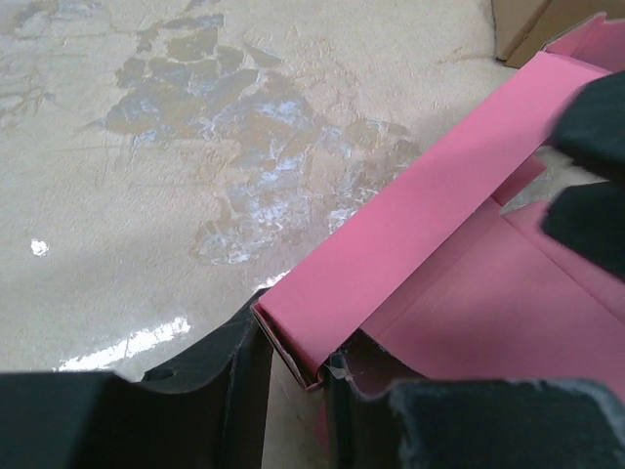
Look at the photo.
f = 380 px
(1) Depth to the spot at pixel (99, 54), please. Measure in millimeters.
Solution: 203
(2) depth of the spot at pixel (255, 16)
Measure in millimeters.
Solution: 216
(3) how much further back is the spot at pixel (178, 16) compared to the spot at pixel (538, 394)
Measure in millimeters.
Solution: 180
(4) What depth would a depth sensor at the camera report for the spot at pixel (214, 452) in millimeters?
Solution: 61
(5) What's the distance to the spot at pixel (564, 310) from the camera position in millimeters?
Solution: 181
